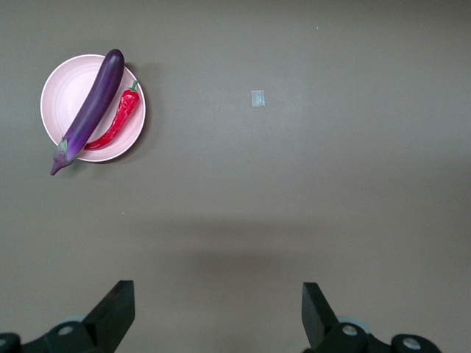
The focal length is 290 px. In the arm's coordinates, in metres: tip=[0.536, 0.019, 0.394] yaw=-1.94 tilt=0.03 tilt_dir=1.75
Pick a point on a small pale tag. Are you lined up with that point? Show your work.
Small pale tag: at (258, 98)
Spot straight below the gripper: (238, 189)
Error right in the picture ≈ 0.040 m
Error up in the picture ≈ 0.176 m
Picture right, in the arm's axes = (cos(yaw), sin(yaw)) = (cos(-1.94), sin(-1.94)) = (-0.361, -0.933)
Picture up, in the arm's axes = (-sin(yaw), cos(yaw)) = (0.933, -0.361)
Move = error right · picture right + error up · picture up = 0.040 · (-0.361, -0.933) + 0.176 · (0.933, -0.361) = (0.150, -0.101) m
Target = tip + move = (0.536, 0.019) + (0.150, -0.101) = (0.686, -0.082) m
Distance to move = √(0.150² + (-0.101)²) = 0.181 m
Lined up (within 0.02 m)? 0.181 ≥ 0.02, so no
